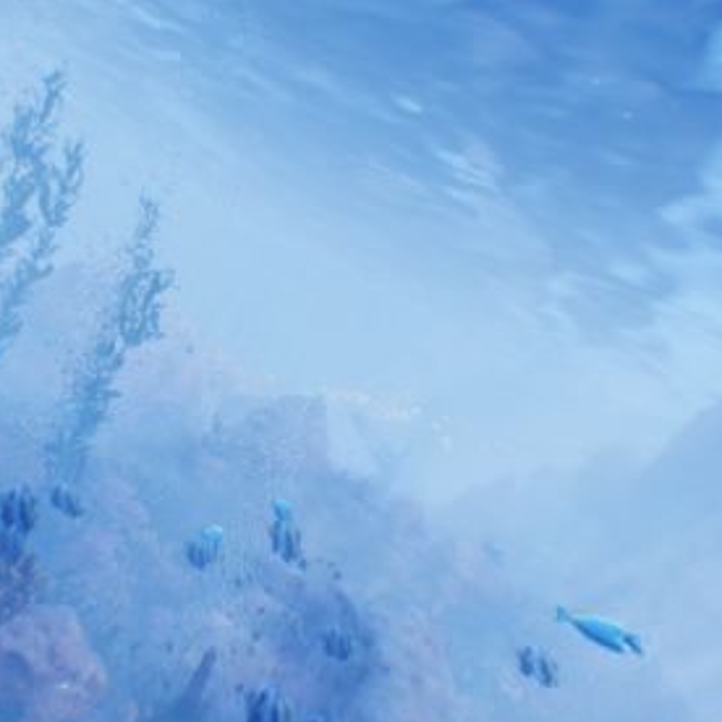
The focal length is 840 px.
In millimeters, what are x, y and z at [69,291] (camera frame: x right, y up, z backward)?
(-10893, 2553, -29601)

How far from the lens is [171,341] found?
30477 mm

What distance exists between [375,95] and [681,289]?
1180 centimetres

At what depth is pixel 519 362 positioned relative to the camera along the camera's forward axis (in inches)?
2698

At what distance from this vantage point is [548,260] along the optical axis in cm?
3211

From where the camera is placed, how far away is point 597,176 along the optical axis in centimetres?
2166

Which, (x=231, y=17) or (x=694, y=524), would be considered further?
(x=694, y=524)

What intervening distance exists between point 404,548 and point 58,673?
41.1ft

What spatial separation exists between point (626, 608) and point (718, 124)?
19495 mm

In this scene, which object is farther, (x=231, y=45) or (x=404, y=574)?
(x=231, y=45)

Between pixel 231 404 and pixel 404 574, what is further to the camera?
pixel 231 404

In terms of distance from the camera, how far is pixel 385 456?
37.8m

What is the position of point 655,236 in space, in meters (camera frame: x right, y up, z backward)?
(7.60, 3.31, -24.22)

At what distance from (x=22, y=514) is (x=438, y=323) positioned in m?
60.8

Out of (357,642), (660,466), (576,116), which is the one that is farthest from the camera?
(660,466)

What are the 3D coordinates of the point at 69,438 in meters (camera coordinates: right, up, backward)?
(-5.60, -1.48, -15.18)

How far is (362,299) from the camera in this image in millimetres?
74361

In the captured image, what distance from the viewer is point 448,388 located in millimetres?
70051

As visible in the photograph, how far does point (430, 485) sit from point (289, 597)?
52.2 metres

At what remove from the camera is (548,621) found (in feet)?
77.0

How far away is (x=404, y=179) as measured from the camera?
29.9 meters

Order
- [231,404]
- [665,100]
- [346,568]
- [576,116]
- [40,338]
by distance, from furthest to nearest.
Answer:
[231,404] > [40,338] > [346,568] > [576,116] > [665,100]

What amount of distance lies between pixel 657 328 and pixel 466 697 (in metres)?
19.5
